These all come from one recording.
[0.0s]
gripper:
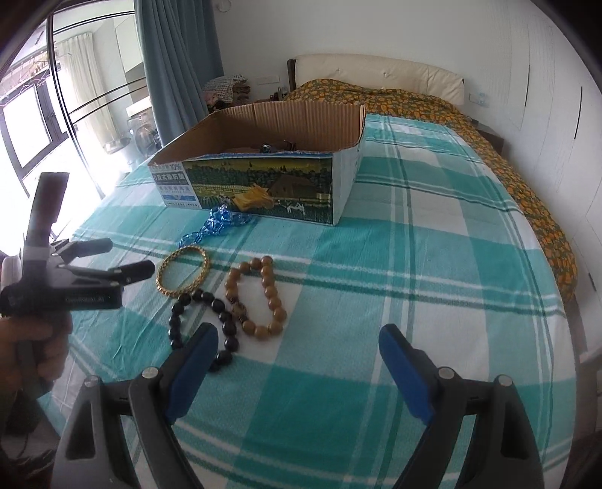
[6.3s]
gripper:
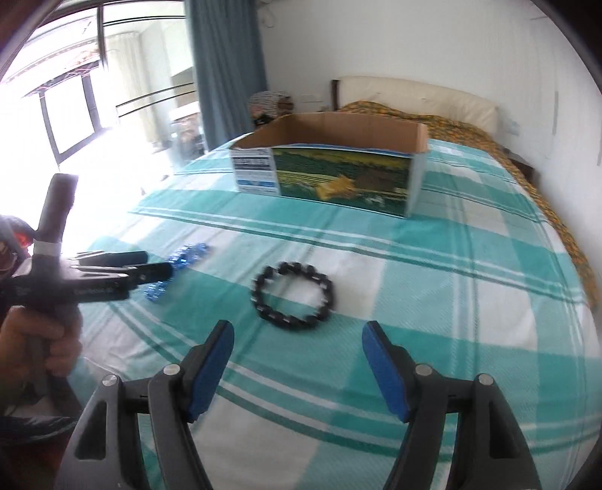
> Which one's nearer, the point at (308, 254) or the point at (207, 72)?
point at (308, 254)
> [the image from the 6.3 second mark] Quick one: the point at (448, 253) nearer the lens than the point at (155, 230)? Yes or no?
yes
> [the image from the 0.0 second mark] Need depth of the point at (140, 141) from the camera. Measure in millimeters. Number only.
1876
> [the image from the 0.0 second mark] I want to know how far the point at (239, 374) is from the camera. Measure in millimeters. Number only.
155
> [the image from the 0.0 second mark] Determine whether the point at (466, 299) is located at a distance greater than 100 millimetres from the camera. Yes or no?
yes
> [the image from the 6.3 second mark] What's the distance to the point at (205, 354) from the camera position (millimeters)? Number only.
81
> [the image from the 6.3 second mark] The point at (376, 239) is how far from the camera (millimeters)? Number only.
242
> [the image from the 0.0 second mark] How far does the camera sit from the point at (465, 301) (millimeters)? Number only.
168
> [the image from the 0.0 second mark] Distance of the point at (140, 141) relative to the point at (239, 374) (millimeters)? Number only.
2793
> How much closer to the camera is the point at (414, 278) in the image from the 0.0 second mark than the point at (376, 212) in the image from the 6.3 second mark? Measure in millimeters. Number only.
88
